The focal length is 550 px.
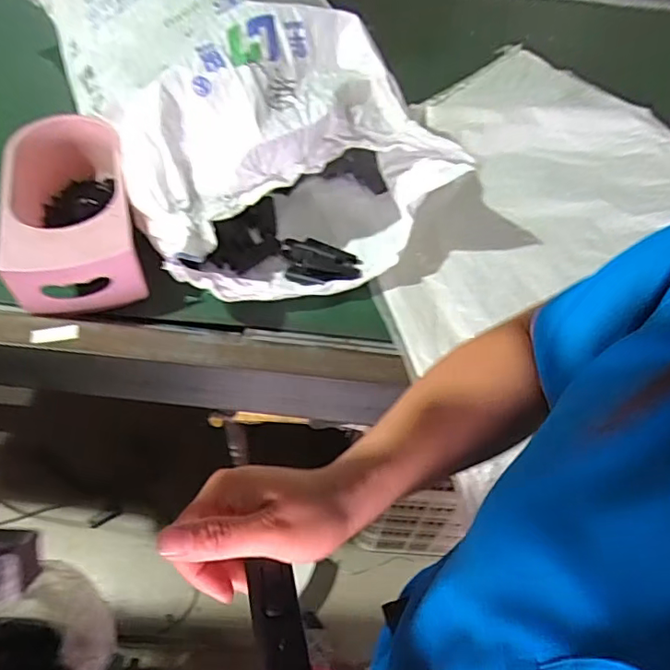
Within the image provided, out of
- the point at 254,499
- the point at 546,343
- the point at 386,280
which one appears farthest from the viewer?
the point at 386,280

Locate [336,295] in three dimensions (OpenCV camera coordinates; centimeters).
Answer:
(0.2, -4.9, 73.5)

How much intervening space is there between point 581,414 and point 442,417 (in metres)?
0.12

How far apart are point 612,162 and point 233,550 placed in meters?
0.97

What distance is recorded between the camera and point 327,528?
296mm

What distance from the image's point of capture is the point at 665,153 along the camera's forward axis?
0.98 metres

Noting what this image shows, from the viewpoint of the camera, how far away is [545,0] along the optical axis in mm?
1700

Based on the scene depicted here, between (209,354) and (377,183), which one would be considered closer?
(209,354)

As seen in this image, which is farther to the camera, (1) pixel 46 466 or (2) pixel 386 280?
(1) pixel 46 466

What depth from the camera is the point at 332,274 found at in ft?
2.42

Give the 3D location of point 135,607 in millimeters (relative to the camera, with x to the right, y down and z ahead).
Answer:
(-483, 658, 1256)

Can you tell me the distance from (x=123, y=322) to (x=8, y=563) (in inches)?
21.85

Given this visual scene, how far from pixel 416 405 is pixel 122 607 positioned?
3.953 feet

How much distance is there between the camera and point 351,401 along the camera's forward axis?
68.1cm

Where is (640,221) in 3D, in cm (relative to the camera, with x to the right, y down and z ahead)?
(47.2, -17.0, 88.9)

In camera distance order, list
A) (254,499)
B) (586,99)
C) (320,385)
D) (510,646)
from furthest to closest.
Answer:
(586,99)
(320,385)
(254,499)
(510,646)

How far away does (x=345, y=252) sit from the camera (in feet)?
2.61

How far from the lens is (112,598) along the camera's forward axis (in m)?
1.25

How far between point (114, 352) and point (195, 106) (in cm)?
31.1

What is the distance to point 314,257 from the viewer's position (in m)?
0.75

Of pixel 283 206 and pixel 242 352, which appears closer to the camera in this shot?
pixel 242 352

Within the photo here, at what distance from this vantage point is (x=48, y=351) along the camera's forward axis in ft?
2.17

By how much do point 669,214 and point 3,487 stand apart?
1.66m
